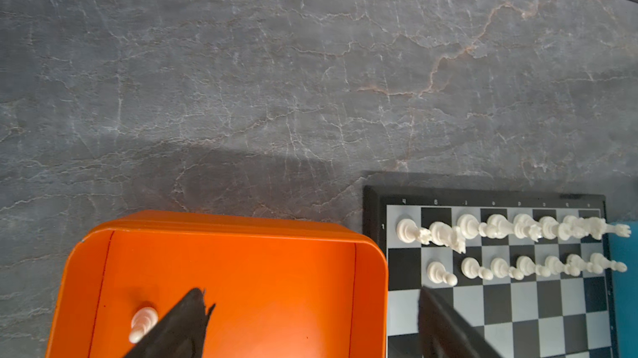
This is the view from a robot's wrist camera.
Compared to the board at x=544, y=320, does the orange tray at x=292, y=278 lie to the left or the right in this wrist-camera image?
1) left 2) right
1) left
is the white pawn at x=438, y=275 close enough for the fingertips if they can only reach 10 centimeters?
1) No 2) Yes
1) No
After a forward step of 19 centimeters, would the gripper's fingertips sit beyond the board at x=544, y=320?
1) No 2) Yes
2) Yes
In the direction the gripper is pointing, would moving 22 centimeters leave the fingertips short of the orange tray at x=292, y=278?
1) No 2) Yes
1) No
